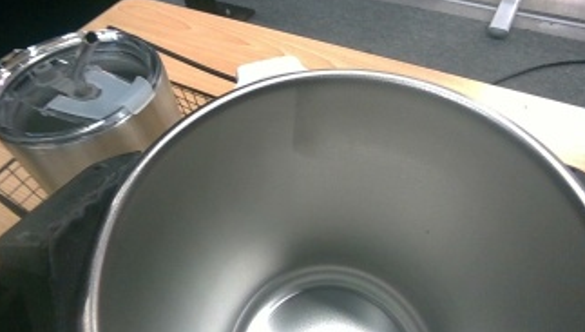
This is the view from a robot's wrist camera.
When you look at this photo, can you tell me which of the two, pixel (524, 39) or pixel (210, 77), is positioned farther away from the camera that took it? It's pixel (524, 39).
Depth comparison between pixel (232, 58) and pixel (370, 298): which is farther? Pixel (232, 58).
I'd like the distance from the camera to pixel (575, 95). Somewhere near 124.6 cm.
